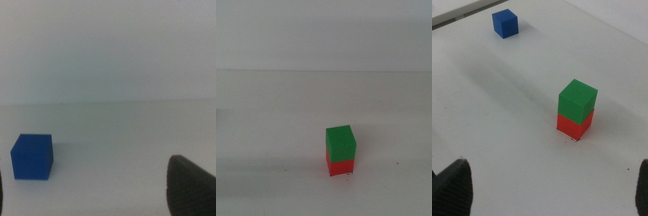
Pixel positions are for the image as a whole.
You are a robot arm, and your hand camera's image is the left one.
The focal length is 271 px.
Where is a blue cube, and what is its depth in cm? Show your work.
Pixel: (31, 156)
Opposite edges: (32, 133), (32, 179)
Span in the image = 179 - 133 = 46 px
Physical span ~ 6.9 cm
Depth = focal length * physical span / span in the image = 271 * 6.9 / 46 = 40.6 cm
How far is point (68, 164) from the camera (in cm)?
44.4
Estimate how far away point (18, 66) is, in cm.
60.5
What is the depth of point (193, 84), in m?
0.624
